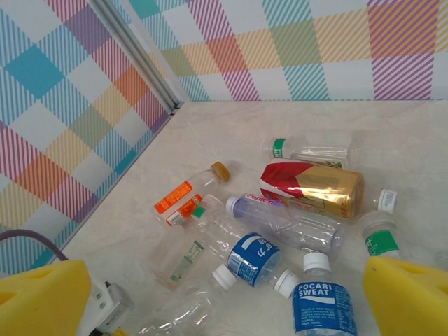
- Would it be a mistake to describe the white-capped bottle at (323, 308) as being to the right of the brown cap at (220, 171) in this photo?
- No.
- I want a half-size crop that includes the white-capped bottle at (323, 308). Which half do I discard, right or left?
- Left.
